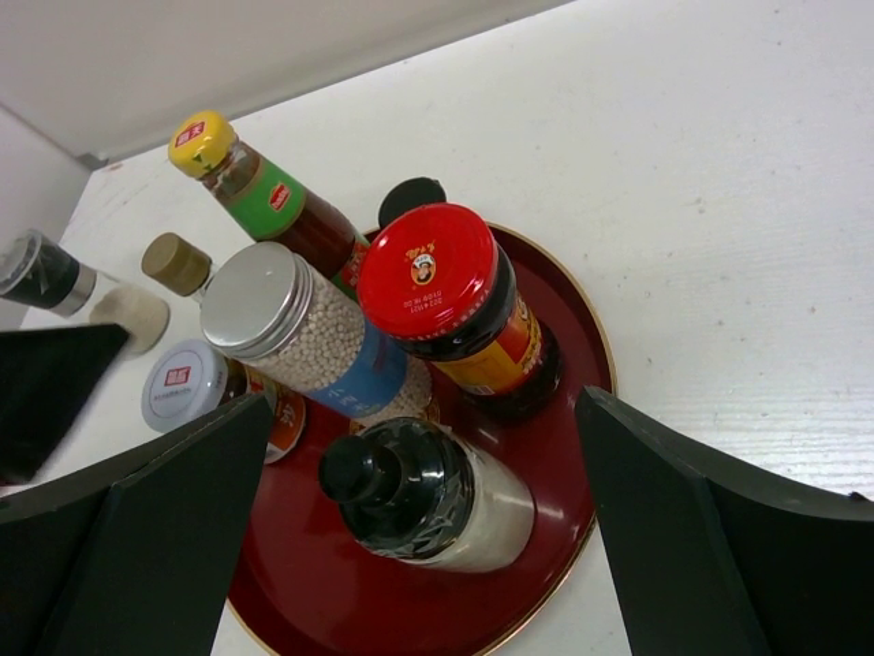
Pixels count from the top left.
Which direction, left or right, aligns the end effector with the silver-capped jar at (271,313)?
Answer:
left
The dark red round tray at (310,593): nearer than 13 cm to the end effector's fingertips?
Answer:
no
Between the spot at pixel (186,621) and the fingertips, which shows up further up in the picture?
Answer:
the fingertips
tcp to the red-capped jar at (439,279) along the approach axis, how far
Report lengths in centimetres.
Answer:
about 8.1 cm
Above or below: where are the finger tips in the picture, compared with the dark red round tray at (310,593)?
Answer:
above
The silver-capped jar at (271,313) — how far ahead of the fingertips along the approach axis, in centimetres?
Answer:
about 8.0 cm
